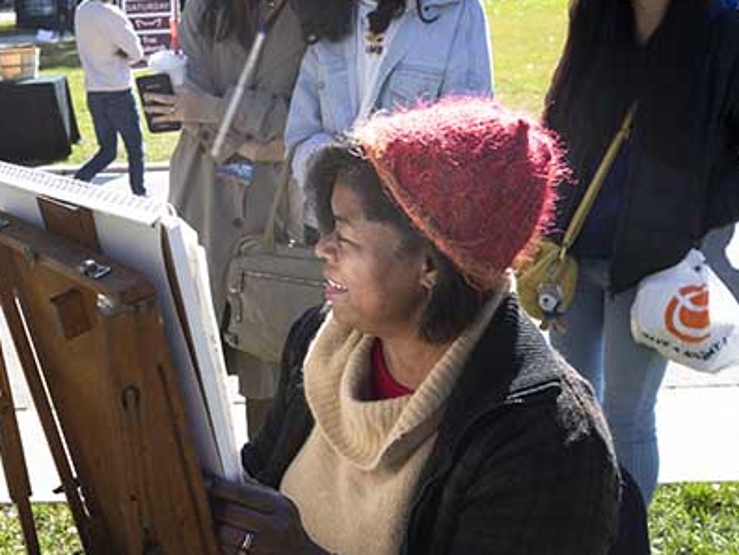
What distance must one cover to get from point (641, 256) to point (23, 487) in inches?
65.5

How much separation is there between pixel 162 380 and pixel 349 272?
1.50ft

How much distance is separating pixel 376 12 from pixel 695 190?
984mm

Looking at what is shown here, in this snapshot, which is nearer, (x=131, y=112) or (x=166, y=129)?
(x=166, y=129)

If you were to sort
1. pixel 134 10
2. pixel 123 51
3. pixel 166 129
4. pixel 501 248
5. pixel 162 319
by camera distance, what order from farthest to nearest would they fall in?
pixel 134 10
pixel 123 51
pixel 166 129
pixel 501 248
pixel 162 319

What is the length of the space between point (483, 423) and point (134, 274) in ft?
1.84

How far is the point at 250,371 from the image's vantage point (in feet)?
9.89

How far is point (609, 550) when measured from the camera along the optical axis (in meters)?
1.47

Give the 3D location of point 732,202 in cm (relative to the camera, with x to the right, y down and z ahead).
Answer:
(89, -19, 258)

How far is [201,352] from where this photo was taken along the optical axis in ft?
3.58

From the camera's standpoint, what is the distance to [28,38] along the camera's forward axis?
95.0ft

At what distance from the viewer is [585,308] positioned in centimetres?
281

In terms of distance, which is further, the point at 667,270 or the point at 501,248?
the point at 667,270

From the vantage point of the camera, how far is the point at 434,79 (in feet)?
9.03

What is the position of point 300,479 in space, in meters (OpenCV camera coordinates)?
(-0.13, 0.36, 1.69)

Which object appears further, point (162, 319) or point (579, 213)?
point (579, 213)

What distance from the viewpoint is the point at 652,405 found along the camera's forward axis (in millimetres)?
2807

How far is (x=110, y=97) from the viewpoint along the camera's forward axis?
783 centimetres

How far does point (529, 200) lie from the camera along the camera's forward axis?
144 centimetres

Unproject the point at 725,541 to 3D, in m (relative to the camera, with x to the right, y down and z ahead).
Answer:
(1.10, 0.83, 3.25)

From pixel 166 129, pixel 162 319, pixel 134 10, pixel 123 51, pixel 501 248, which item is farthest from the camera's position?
pixel 134 10

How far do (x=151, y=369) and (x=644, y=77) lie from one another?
1.89m

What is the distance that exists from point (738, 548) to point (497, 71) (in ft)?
44.8
